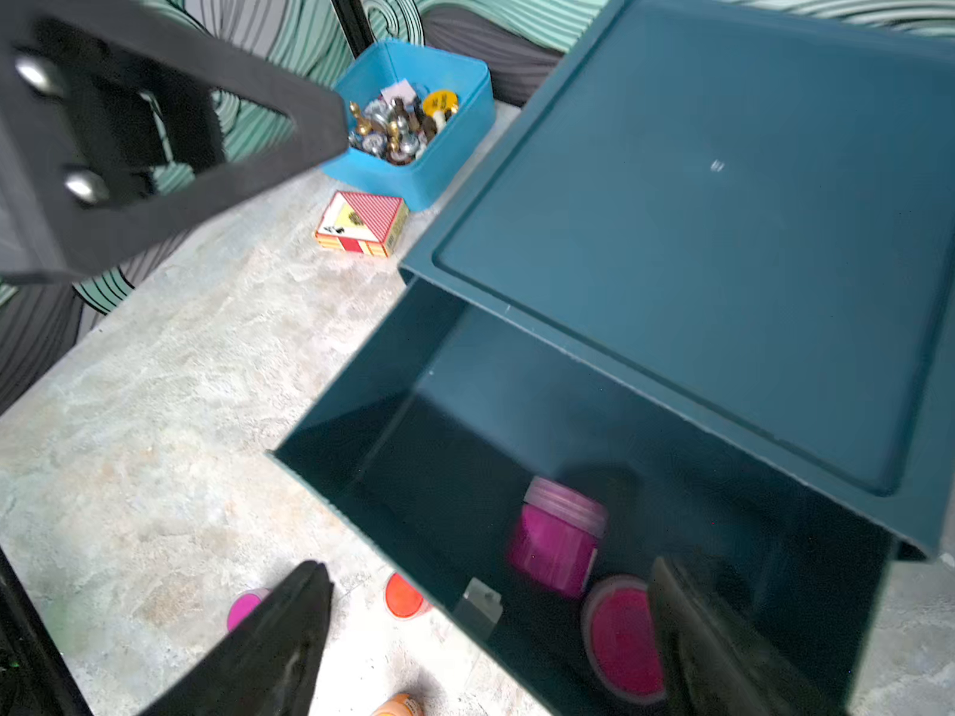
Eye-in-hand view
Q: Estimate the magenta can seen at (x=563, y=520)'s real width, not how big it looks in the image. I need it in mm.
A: That'd be about 34 millimetres.
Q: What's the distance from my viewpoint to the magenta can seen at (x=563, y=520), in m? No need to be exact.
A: It's roughly 0.17 metres from the lens.
